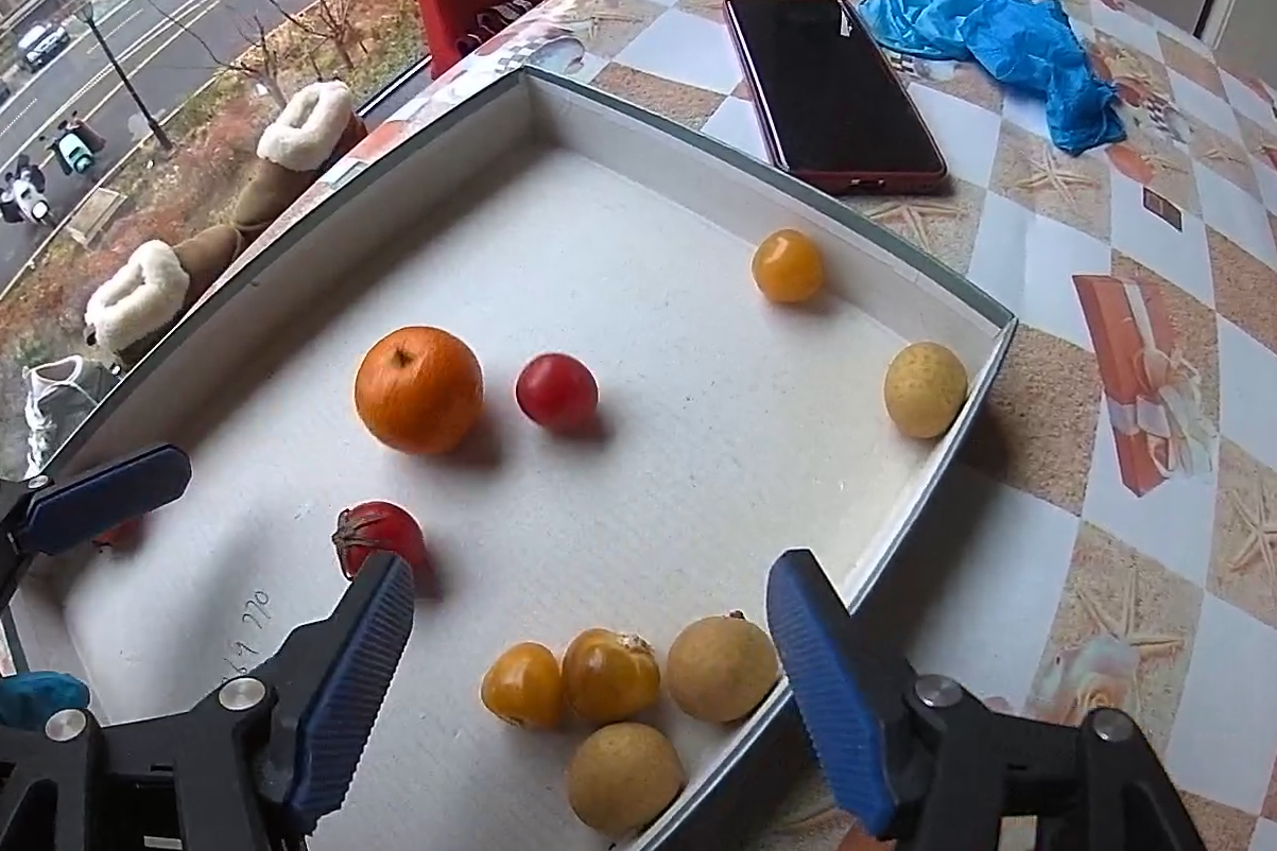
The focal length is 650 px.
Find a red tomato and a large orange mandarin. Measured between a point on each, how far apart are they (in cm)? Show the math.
Red tomato: at (553, 387), depth ≈ 18.2 cm
Large orange mandarin: at (418, 378), depth ≈ 17.4 cm
Offset in the image plane ≈ 3.7 cm
Depth offset = 18.2 − 17.4 = 0.8 cm
Distance = √(offset in the image plane² + depth offset²) = √(3.7² + 0.8²) = 3.8 cm
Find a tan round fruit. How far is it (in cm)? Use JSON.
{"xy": [624, 770], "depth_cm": 12.6}
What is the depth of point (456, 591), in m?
0.172
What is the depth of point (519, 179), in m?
0.253
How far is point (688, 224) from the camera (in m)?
0.231
